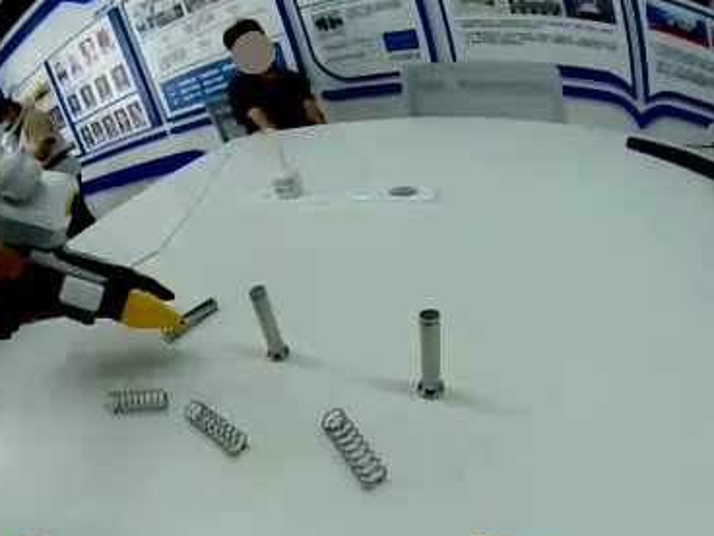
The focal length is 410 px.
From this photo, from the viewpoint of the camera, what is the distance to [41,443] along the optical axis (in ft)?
0.766

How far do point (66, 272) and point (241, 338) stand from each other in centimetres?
15.0

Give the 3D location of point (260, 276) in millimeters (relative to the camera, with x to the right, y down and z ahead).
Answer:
(-96, 8, 405)

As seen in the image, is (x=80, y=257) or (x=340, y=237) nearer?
(x=80, y=257)

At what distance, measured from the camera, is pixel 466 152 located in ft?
2.273

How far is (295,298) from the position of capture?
361mm

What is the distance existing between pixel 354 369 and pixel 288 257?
19.4cm

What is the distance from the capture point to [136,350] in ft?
1.081

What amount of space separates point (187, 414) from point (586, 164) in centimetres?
69.5

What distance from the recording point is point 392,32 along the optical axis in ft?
6.276

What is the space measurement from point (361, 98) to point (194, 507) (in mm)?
2291

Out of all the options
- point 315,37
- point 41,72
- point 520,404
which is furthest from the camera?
point 41,72

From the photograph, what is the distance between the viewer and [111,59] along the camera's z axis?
2483 mm

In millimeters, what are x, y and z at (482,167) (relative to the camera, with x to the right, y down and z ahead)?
(200, -161, 613)

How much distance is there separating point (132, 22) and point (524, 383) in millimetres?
3204

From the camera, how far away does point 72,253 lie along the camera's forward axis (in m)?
0.295

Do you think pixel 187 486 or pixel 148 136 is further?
pixel 148 136

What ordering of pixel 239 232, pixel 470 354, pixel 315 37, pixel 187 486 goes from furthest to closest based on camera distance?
pixel 315 37 → pixel 239 232 → pixel 470 354 → pixel 187 486

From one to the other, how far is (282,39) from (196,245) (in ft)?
6.820

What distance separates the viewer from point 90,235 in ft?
2.324

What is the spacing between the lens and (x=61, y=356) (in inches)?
13.48

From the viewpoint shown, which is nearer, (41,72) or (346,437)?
(346,437)

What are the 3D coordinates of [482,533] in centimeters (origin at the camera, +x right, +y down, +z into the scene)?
(6.8, 12.0, 16.1)
